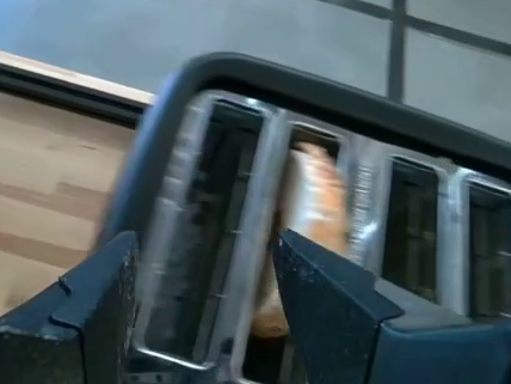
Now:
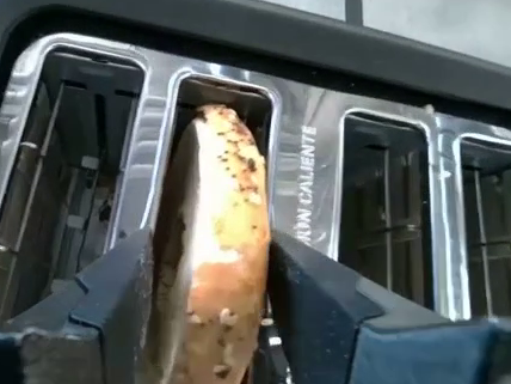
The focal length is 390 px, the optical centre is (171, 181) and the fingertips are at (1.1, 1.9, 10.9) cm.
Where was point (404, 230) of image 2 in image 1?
[422, 239]
